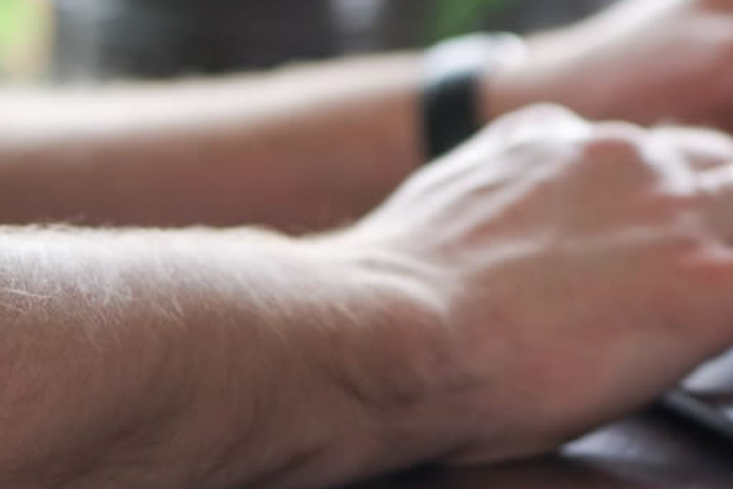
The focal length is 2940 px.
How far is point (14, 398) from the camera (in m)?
0.54
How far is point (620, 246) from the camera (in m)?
0.63
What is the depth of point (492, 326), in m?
0.61
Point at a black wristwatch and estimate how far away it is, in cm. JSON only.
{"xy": [459, 87], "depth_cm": 83.9}
